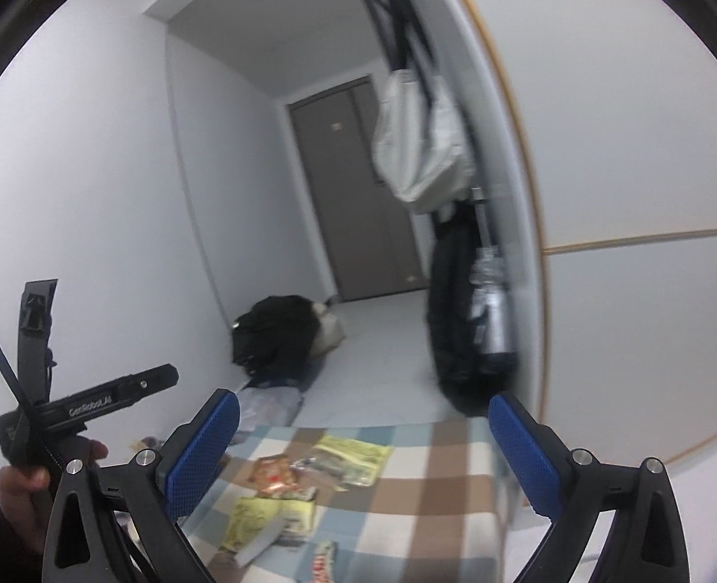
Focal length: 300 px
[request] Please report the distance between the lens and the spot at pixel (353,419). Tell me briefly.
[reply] The camera is 46.6 inches from the spot at pixel (353,419).
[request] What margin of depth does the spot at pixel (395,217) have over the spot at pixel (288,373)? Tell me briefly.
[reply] The spot at pixel (395,217) sits 48.1 inches further back.
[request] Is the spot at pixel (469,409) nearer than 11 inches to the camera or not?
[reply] No
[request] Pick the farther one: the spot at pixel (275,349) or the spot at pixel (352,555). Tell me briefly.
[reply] The spot at pixel (275,349), I'd say.
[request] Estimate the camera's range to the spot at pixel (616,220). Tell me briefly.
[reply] It's about 11.0 inches away.
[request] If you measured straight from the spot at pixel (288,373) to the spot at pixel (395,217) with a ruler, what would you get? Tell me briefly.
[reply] About 68.4 inches.
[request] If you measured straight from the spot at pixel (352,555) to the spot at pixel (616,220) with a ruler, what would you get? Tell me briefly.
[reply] That's roughly 21.5 inches.
